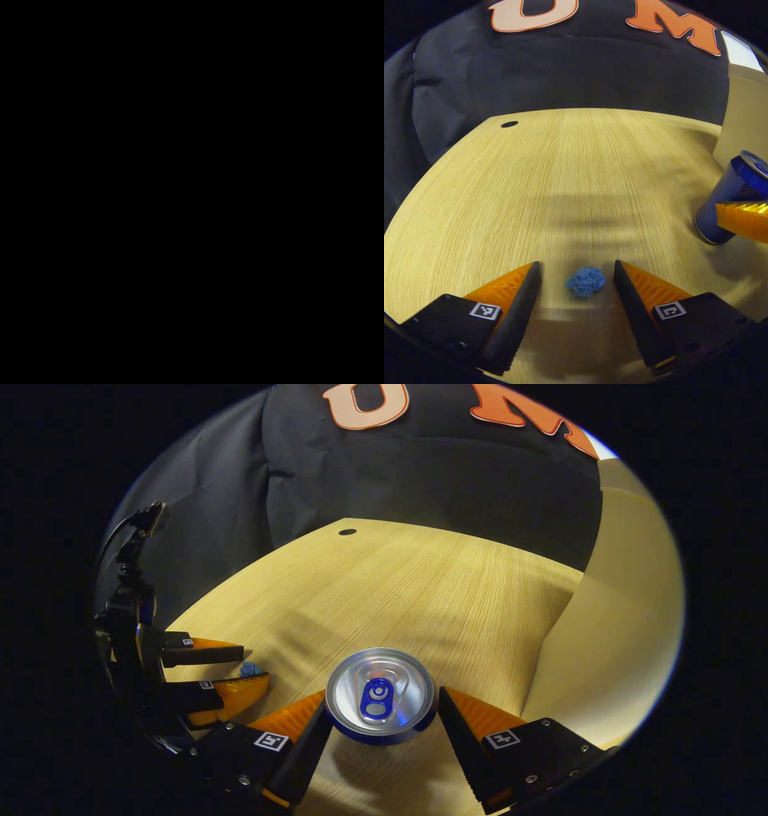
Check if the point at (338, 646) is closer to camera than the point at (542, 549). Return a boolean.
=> True
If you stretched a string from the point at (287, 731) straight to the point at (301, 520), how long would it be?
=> 81.9 cm.
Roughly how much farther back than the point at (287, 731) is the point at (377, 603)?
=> 24.8 cm.
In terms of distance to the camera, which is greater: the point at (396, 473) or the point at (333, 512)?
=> The point at (333, 512).
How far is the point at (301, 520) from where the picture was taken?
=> 71.0 cm.
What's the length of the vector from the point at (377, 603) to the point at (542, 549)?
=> 53.8 cm.
